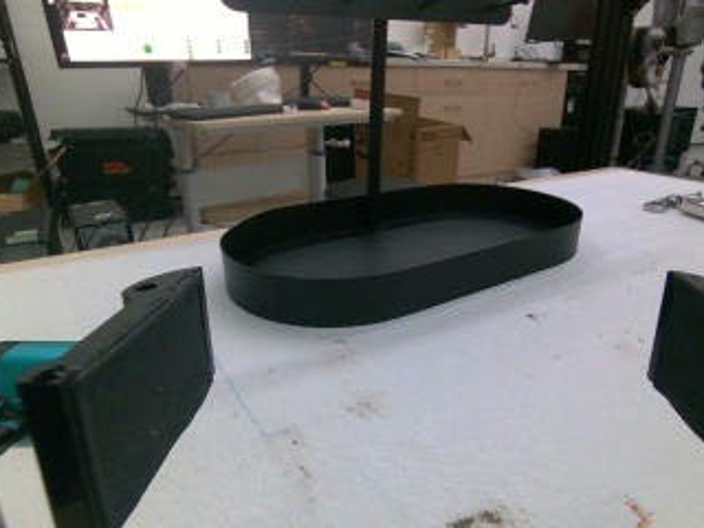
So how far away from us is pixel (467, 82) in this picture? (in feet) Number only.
9.4
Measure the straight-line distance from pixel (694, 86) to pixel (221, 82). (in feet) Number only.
12.3
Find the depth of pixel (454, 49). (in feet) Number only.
9.4
